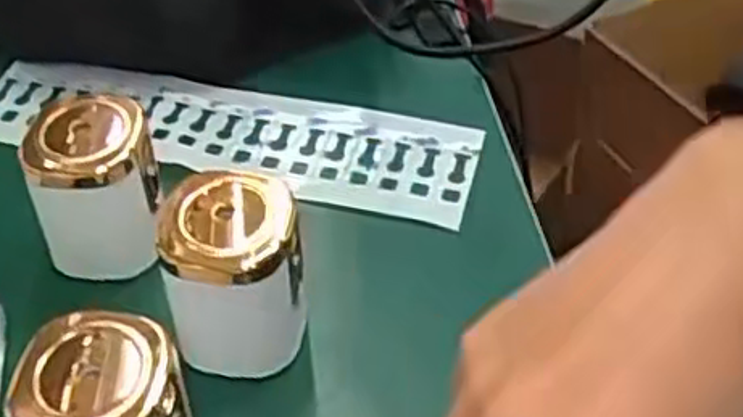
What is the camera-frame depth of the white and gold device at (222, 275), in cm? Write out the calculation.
Edges: (234, 170), (234, 379)
Real size across the view ≈ 8.7 cm
Size in the image = 379 - 170 = 209 px
Focal length ≈ 970 px
Depth = focal length * real size / size in the image = 970 * 8.7 / 209 = 40.4 cm
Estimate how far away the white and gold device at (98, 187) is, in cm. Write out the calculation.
Edges: (89, 94), (89, 281)
Real size across the view ≈ 8.7 cm
Size in the image = 281 - 94 = 187 px
Depth = focal length * real size / size in the image = 970 * 8.7 / 187 = 45.1 cm
